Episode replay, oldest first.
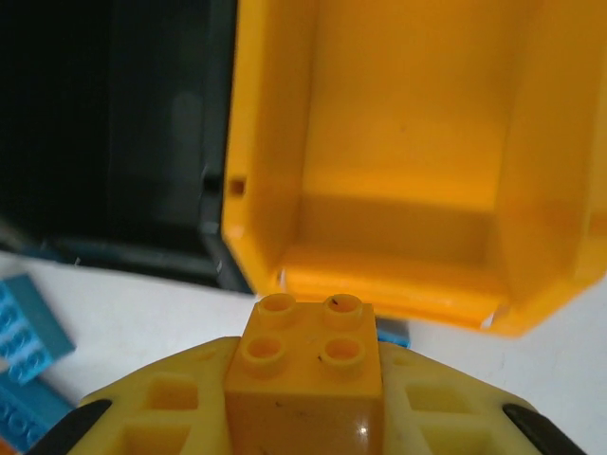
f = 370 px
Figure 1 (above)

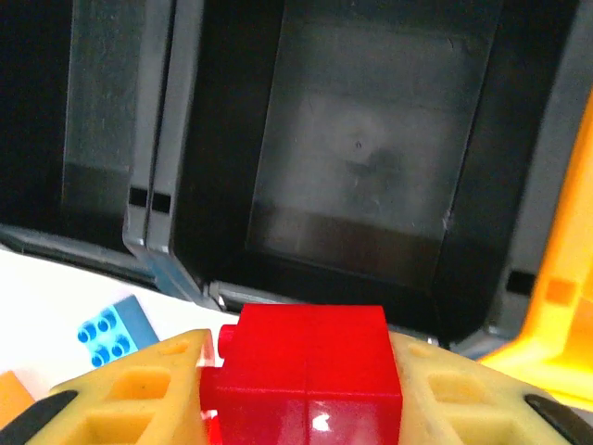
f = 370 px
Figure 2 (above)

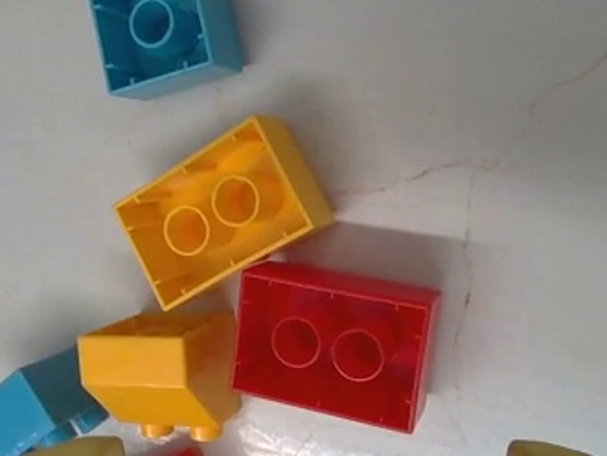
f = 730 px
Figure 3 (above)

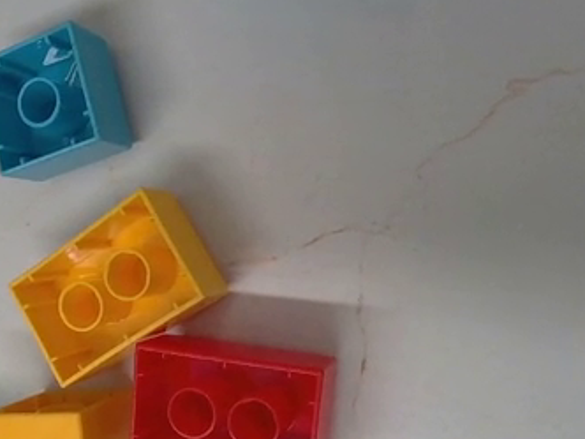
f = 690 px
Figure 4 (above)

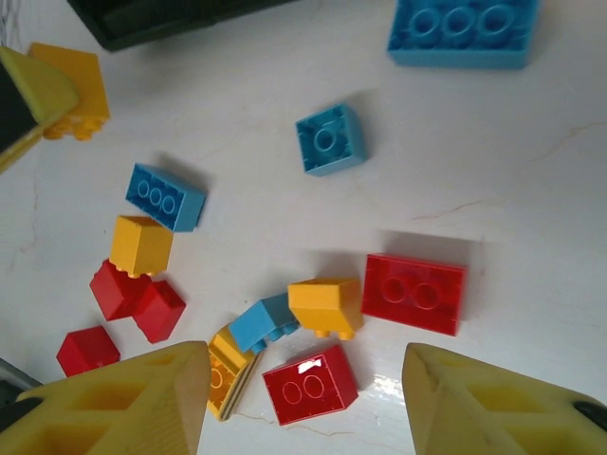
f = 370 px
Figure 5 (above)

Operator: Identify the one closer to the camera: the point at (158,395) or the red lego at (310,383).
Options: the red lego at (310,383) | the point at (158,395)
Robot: the point at (158,395)
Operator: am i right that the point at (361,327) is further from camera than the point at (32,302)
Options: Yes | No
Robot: No
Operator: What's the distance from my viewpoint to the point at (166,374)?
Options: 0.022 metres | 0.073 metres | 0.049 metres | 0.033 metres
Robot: 0.073 metres
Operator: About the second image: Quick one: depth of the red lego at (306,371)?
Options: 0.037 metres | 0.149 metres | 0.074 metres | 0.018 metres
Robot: 0.074 metres
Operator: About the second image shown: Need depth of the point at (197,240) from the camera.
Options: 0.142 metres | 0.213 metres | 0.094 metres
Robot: 0.142 metres
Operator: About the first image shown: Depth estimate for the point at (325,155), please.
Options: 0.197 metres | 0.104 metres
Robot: 0.197 metres
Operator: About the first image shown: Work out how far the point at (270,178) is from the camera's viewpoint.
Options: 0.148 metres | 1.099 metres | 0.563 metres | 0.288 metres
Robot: 0.148 metres
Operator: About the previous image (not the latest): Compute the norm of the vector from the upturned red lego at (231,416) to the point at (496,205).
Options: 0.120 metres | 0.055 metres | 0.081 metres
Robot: 0.081 metres
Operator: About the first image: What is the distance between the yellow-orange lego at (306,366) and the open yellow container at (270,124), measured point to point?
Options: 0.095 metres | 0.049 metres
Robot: 0.095 metres
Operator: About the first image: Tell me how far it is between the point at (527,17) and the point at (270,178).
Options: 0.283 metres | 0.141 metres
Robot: 0.141 metres
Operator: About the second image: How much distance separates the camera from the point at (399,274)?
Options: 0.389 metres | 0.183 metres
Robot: 0.183 metres
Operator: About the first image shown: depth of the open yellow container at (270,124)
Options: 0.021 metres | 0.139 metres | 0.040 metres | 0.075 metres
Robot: 0.139 metres
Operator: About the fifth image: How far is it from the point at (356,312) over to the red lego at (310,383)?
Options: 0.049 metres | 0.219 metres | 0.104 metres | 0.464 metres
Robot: 0.049 metres
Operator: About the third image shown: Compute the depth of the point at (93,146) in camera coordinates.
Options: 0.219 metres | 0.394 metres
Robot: 0.219 metres
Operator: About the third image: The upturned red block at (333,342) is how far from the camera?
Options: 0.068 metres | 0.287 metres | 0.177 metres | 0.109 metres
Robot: 0.177 metres
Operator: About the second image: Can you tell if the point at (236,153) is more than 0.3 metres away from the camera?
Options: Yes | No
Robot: No
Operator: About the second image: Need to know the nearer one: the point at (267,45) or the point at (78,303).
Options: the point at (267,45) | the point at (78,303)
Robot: the point at (267,45)
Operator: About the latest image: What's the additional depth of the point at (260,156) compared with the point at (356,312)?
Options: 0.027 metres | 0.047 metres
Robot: 0.047 metres
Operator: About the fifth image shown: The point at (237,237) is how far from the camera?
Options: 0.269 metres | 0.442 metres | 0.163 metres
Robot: 0.269 metres
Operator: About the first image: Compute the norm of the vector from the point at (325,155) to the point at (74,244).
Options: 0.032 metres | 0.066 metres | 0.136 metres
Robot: 0.136 metres
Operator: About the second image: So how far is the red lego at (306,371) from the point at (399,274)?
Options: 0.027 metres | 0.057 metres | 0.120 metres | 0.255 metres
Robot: 0.120 metres
